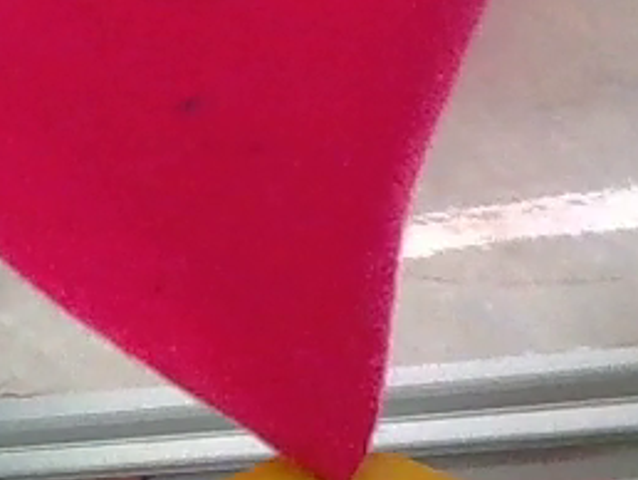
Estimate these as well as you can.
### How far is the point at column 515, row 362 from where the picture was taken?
224 millimeters

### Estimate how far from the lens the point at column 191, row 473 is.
253 millimeters

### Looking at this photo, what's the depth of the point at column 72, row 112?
186 millimeters

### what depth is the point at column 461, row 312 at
223 millimeters

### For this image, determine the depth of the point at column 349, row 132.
176 millimeters

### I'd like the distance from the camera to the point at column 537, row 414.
228 millimeters

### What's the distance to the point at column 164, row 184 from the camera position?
185 millimeters

